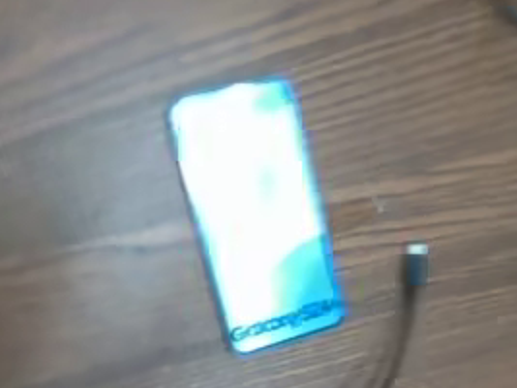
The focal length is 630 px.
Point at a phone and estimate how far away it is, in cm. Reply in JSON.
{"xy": [237, 130], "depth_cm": 38.9}
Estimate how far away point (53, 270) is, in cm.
35.9
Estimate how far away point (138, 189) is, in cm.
37.4
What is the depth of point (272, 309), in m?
0.39
